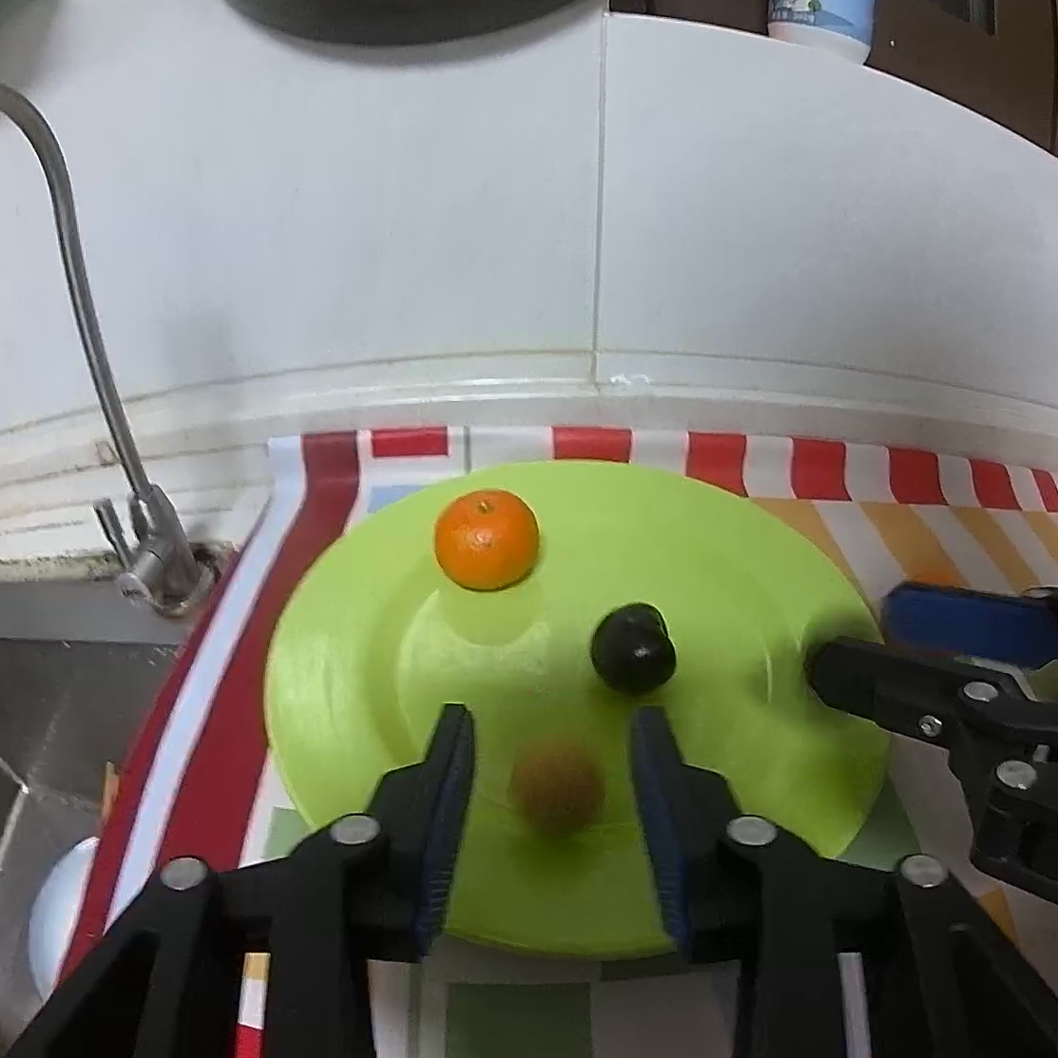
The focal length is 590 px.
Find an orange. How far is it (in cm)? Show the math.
Position in the image: (487, 539)
Edge pixels: (433, 541), (540, 541)
Span in pixels = 540 - 433 = 107 px
Real span ≈ 4.1 cm
Distance from the camera = focal length · real span / span in pixels = 590 · 4.1 / 107 = 22.6 cm
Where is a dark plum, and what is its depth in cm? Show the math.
Position in the image: (633, 646)
Edge pixels: (593, 664), (669, 638)
Span in pixels = √((669 - 593)² + (664 - 638)²) = 80 px
Real span ≈ 2.6 cm
Distance from the camera = focal length · real span / span in pixels = 590 · 2.6 / 80 = 19.2 cm
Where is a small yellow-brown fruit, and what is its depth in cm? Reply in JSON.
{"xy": [556, 783], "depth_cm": 16.3}
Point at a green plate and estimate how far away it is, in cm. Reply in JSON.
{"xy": [350, 670], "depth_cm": 18.8}
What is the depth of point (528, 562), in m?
0.226
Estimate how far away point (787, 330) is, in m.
0.284
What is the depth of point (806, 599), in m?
0.213
